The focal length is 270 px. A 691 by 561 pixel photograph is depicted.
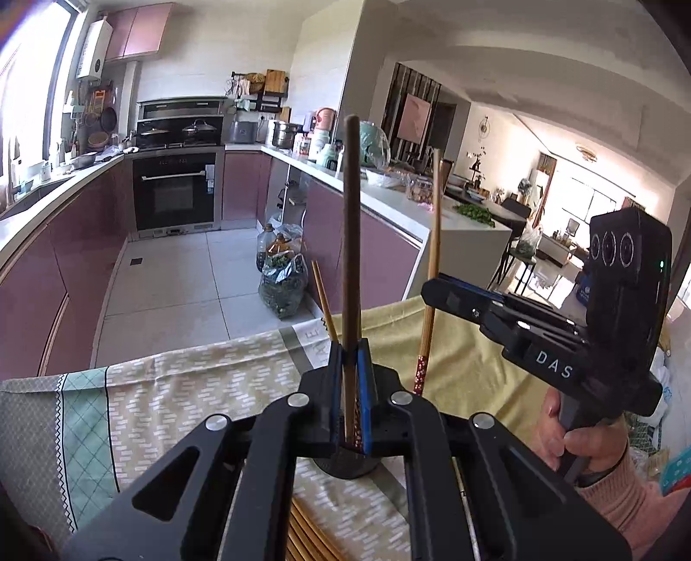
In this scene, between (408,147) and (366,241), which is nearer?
(366,241)

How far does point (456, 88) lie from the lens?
3240mm

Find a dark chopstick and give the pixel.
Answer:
[352, 216]

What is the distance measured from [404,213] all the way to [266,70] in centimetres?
249.6

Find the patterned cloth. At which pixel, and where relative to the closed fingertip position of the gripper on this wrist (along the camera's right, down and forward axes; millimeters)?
[194, 389], offset (-195, 105, 148)

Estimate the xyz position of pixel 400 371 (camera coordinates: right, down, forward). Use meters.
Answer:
(0.079, 0.140, 0.382)

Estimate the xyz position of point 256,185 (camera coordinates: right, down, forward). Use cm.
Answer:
(-83.2, -86.0, 223.0)

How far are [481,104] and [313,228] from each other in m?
4.247

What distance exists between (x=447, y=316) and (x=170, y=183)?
2275 mm

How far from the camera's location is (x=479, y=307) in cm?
15.0

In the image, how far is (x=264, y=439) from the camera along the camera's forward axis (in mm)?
61

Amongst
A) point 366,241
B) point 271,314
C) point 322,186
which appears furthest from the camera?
point 271,314

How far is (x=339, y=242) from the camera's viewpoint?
45.85 inches

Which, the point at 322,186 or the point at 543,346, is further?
the point at 322,186

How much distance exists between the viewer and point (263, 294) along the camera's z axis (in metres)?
1.483

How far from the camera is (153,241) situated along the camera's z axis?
1862 mm

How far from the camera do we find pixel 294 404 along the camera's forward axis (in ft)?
0.253

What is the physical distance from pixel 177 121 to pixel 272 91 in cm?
102.3

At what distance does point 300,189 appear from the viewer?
1.617 metres
